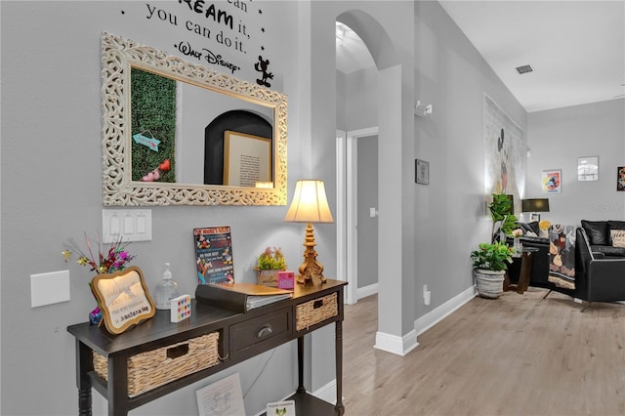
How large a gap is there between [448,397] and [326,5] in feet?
8.50

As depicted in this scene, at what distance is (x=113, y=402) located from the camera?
1006mm

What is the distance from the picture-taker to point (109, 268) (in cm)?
126

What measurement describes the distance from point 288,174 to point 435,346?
2170mm

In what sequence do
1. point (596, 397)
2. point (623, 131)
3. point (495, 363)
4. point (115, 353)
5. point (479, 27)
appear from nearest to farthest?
1. point (115, 353)
2. point (596, 397)
3. point (495, 363)
4. point (479, 27)
5. point (623, 131)

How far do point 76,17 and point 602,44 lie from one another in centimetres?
621

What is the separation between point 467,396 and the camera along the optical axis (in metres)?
2.33

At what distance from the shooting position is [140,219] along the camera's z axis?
1.42 m

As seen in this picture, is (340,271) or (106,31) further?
(340,271)

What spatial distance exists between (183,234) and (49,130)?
616mm

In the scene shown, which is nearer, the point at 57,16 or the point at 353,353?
the point at 57,16

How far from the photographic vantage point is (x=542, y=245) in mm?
5172

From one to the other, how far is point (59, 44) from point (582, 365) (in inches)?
149

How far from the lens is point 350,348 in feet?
10.3

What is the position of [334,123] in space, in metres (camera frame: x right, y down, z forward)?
(0.14, -0.53, 2.28)

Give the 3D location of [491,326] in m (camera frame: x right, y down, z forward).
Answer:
(1.83, 1.21, 3.69)

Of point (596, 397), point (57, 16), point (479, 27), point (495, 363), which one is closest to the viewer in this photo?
point (57, 16)

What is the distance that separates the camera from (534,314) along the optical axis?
161 inches

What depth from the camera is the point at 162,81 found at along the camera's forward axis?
4.88 feet

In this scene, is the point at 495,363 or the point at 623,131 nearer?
the point at 495,363

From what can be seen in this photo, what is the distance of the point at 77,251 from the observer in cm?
126

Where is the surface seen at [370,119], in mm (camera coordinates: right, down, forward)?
(724, -1101, 4492)

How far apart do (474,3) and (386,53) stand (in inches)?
69.7
